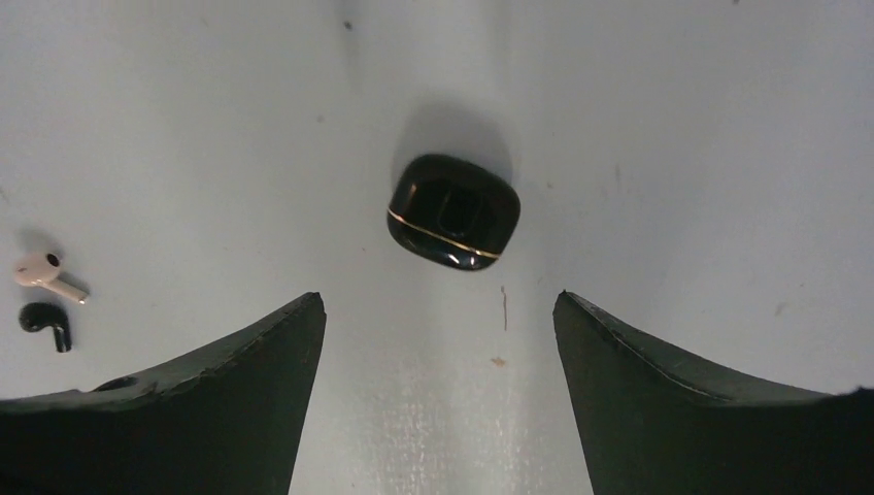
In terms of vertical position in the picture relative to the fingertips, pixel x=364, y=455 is further down.
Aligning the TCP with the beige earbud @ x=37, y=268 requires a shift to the left.
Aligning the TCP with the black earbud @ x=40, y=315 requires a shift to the left.
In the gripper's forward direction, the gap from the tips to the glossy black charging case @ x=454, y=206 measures 5cm.
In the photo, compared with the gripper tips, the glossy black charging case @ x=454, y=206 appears higher.
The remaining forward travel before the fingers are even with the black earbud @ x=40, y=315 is 3cm.
